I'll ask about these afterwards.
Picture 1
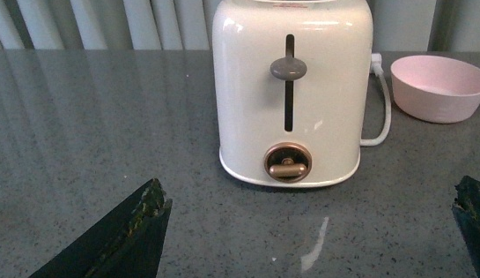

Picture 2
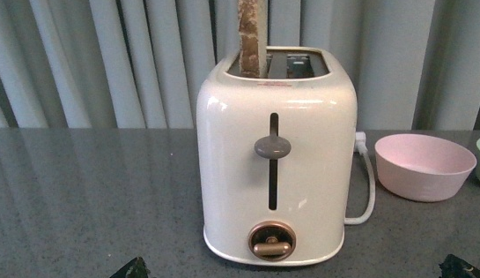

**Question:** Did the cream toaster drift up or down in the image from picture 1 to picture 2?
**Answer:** down

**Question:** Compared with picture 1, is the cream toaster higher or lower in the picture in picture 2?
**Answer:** lower

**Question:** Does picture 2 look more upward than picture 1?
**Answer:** yes

